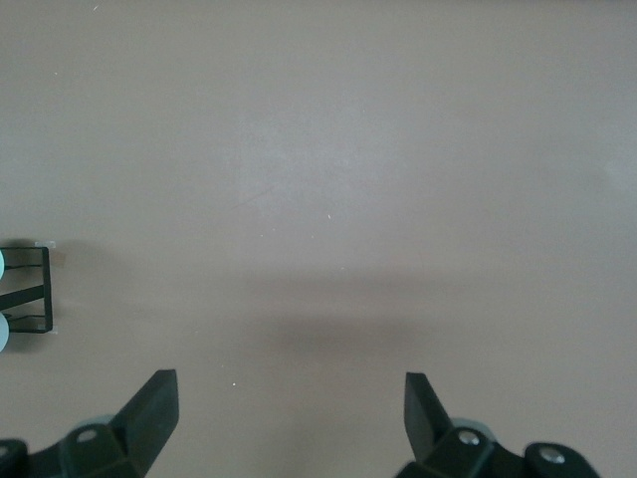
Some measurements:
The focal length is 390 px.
Looking at this photo, what's the depth of point (181, 18)? Report lengths in centimeters. Just the number. 55
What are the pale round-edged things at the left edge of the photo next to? They are next to a black frame-like rack.
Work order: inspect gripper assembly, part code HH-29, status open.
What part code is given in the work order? The part code in the work order is HH-29.
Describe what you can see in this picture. Your two dark gripper fingers reach in from the bottom over a mostly bare, plain greyish-beige surface, with a black frame holding pale rounded items partly in view at the left edge.
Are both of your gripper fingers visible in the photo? Yes, both of your gripper fingers are visible.
